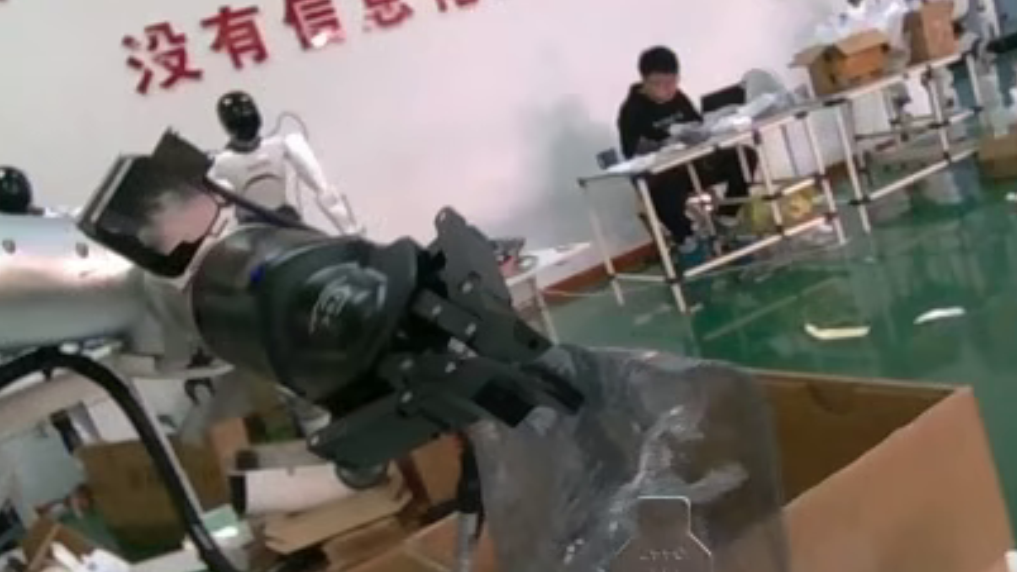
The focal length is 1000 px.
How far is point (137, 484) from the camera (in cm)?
340.5
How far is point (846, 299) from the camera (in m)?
3.971
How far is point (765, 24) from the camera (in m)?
5.722
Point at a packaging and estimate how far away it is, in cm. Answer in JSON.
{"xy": [846, 62], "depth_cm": 472.3}
